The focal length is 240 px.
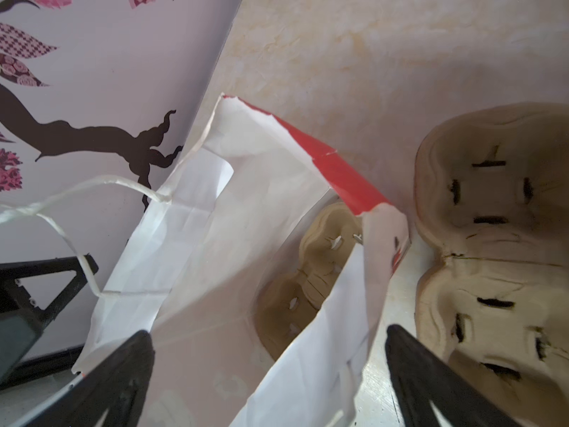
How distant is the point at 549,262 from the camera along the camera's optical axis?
16.2cm

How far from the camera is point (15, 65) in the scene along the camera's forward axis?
33.3 cm

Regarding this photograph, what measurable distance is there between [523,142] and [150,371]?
0.921ft

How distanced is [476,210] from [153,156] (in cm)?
61.0

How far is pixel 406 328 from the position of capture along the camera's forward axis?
301 millimetres

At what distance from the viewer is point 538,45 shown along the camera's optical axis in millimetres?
284

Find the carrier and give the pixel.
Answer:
(309, 281)

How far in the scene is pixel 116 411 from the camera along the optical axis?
0.08m

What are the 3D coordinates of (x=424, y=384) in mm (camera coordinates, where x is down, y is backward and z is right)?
(50, -80, 43)

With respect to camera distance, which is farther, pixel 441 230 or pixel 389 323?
pixel 389 323

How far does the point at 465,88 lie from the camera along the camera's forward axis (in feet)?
1.01

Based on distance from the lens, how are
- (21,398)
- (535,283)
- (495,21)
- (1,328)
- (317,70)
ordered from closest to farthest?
(1,328) → (535,283) → (495,21) → (317,70) → (21,398)

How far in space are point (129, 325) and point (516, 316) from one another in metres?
0.29

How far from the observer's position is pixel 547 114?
0.18 meters

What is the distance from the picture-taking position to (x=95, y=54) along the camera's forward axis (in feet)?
1.33

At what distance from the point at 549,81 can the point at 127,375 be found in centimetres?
43.4

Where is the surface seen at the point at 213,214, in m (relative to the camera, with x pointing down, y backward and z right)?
(0.000, -0.202, -0.062)

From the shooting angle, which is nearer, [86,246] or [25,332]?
[25,332]
